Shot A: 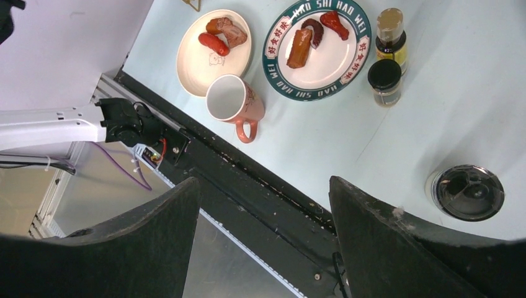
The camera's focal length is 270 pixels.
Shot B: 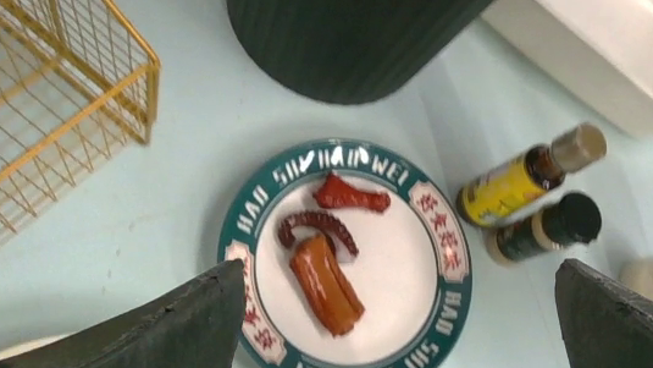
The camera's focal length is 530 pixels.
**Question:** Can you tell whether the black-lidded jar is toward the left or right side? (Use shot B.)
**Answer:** right

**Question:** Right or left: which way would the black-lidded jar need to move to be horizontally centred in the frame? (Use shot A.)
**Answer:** left

